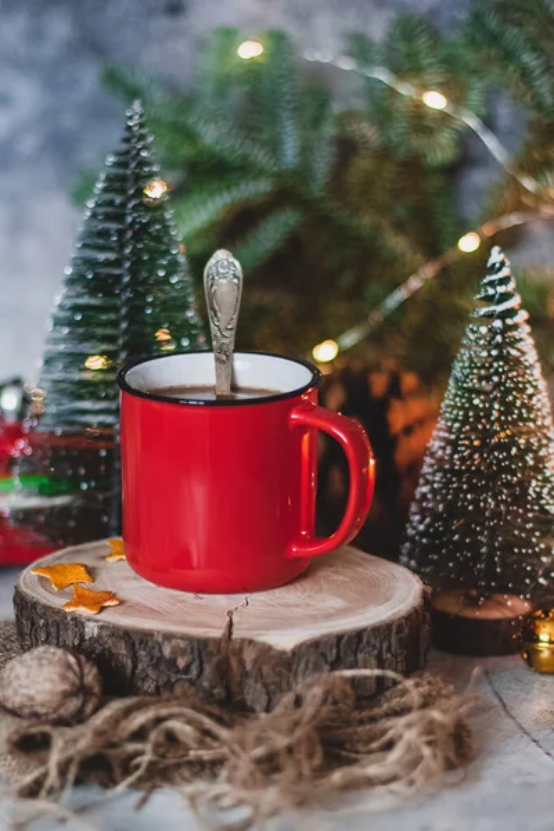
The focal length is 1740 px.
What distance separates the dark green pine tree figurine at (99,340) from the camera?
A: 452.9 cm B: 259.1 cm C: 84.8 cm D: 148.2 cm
C
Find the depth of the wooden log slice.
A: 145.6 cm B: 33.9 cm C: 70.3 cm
C
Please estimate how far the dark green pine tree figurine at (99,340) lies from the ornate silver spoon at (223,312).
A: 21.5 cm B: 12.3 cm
B
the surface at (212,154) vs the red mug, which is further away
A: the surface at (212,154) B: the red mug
A
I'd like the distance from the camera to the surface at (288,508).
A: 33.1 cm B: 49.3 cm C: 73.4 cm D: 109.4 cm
C
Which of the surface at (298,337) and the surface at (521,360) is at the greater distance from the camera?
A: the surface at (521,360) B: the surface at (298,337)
B
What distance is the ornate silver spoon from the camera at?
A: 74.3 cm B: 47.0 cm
A
